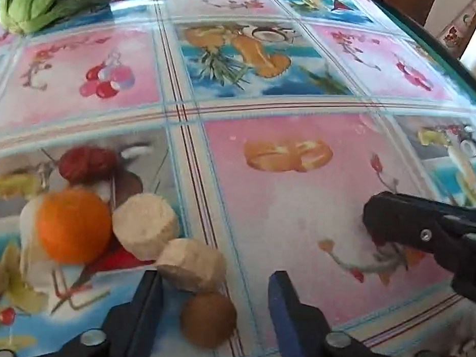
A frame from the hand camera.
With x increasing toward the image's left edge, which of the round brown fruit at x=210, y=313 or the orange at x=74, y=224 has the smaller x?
The round brown fruit.
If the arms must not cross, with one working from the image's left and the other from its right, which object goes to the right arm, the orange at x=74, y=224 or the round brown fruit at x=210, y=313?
The round brown fruit.
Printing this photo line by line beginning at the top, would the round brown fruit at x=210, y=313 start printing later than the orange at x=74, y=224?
Yes.
